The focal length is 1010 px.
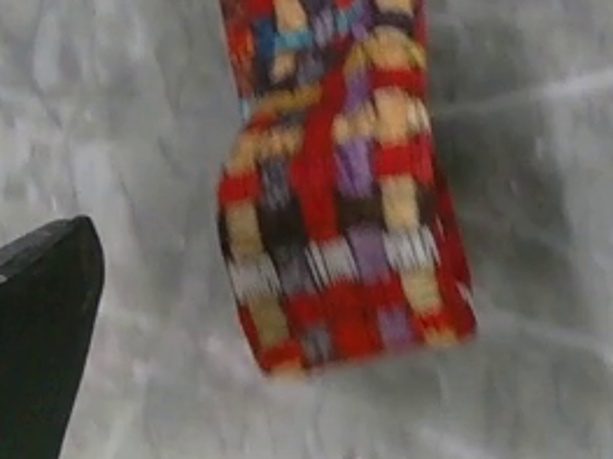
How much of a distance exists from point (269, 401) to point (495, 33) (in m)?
0.087

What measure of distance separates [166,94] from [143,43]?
0.039 feet

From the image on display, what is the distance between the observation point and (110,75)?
0.699 ft

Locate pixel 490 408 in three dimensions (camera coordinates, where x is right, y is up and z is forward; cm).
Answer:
(3.7, -3.5, 19.9)

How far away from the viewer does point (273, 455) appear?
20.9cm

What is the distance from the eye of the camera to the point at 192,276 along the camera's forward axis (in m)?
0.211

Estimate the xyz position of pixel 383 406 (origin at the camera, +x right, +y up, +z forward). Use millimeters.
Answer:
(16, -35, 204)

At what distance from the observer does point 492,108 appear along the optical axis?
0.644ft

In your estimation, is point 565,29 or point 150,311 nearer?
point 565,29

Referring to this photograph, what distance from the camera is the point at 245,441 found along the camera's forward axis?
0.689 feet

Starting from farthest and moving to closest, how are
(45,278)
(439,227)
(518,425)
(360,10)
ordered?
1. (518,425)
2. (360,10)
3. (439,227)
4. (45,278)

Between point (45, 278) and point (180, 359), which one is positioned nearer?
point (45, 278)

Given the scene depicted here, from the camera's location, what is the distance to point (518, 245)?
0.196m

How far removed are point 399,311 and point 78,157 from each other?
88 mm

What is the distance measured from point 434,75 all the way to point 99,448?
103 mm

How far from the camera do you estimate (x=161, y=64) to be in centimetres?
21.1

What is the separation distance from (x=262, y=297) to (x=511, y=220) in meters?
0.059

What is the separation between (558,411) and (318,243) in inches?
2.73

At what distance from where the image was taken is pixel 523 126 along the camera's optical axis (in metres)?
0.195

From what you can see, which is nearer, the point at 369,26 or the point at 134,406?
the point at 369,26

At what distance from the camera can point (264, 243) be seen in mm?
160

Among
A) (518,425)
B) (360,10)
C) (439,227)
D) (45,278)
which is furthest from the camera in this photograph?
(518,425)

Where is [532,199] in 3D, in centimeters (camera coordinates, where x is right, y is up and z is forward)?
(4.5, 0.6, 19.5)
